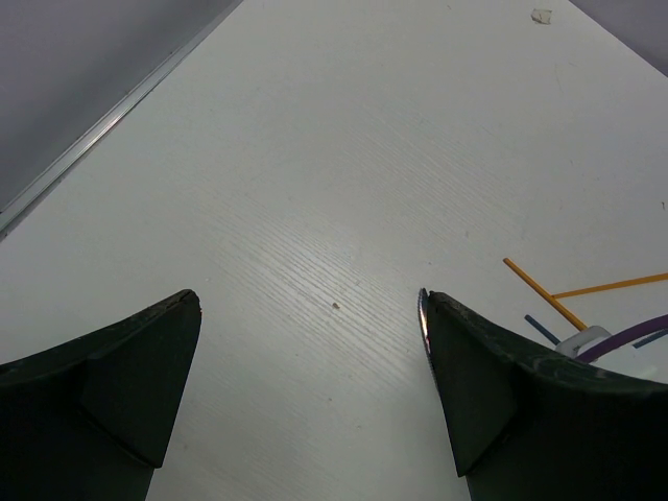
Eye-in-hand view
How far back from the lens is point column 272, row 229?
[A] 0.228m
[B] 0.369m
[B]
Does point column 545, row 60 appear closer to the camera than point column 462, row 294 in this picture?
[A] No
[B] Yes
[A]
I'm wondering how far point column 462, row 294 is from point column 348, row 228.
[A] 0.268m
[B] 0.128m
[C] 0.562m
[B]
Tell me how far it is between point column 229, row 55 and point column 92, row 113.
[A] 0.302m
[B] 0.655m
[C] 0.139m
[C]
